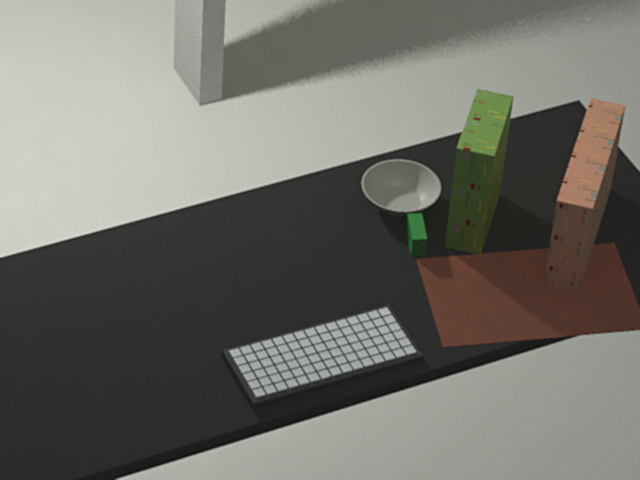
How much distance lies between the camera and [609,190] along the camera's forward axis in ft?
14.84

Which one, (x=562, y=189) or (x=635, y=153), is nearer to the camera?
(x=562, y=189)

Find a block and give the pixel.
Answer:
[416,234]

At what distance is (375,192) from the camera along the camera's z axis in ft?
14.73

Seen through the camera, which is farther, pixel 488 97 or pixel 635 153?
pixel 635 153

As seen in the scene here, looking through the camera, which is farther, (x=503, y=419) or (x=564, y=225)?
(x=503, y=419)

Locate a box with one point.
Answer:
(584, 195)

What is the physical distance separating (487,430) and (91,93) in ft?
4.23

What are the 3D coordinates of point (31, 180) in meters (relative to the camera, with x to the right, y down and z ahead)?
(-0.614, -0.127, 5.518)

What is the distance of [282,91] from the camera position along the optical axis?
5790 mm

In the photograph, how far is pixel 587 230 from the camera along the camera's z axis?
424.9 cm

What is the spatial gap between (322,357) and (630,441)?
3.557 feet

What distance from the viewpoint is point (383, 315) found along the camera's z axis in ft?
13.95

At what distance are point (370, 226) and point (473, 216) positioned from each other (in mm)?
194

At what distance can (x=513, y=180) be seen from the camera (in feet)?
14.93

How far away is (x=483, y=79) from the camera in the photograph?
586.5 centimetres

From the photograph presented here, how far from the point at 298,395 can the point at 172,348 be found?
22.7 cm

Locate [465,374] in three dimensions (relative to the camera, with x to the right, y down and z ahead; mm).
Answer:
(290, 268, 5162)

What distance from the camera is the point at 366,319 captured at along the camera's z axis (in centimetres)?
424.4
